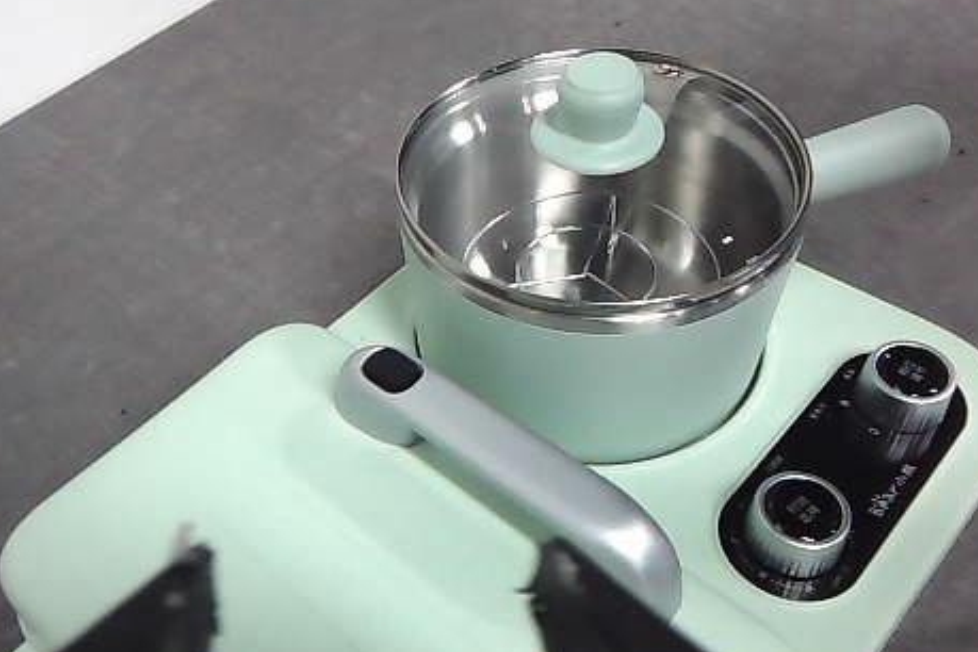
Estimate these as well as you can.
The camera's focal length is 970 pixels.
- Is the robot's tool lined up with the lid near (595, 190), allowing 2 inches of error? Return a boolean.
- False
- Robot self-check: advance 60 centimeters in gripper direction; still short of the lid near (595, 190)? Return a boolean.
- False
